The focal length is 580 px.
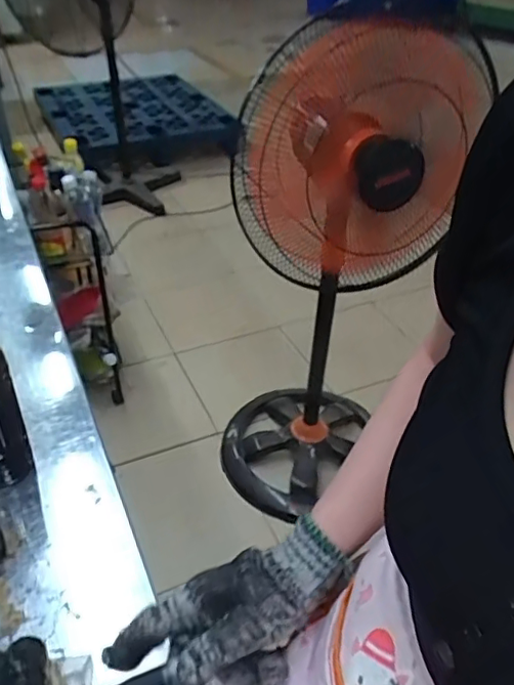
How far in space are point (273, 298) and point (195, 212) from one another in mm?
811

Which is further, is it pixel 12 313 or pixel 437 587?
pixel 12 313

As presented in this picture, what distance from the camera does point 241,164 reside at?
93.0 centimetres

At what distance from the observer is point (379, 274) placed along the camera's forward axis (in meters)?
1.114

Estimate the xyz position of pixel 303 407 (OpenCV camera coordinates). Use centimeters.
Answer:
(12.9, 17.9, 159.9)

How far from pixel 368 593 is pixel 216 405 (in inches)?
59.61

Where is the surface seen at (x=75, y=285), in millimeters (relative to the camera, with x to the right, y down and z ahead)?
(-488, -154, 1542)

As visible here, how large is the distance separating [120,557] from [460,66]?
0.885 meters

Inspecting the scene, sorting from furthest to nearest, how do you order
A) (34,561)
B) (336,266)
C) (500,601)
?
(336,266), (34,561), (500,601)

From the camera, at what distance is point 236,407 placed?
190.5cm

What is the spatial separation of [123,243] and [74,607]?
6.141 feet

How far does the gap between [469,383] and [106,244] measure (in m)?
1.280

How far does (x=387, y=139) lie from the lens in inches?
36.19

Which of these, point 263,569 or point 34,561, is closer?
point 263,569

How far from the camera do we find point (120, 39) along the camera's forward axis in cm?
259.6

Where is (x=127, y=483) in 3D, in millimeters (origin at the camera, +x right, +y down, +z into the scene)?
(-342, 373, 1507)

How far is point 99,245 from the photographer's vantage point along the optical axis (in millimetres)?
1422

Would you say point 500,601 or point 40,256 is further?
point 40,256

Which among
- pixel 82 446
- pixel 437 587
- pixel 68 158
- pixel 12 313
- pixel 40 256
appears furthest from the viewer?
pixel 68 158

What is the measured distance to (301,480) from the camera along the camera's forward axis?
1476 mm

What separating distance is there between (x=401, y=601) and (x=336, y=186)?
77.9 cm

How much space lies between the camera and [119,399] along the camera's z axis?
65.55 inches

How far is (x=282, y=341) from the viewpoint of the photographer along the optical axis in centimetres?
194.7
